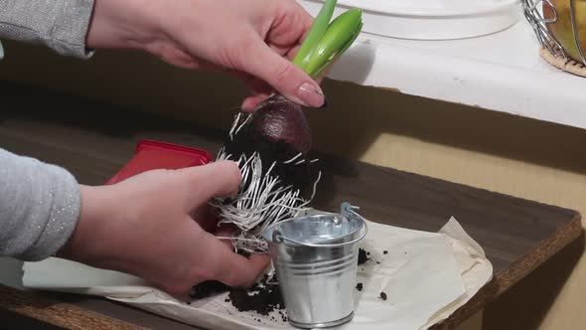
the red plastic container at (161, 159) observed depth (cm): 99.2
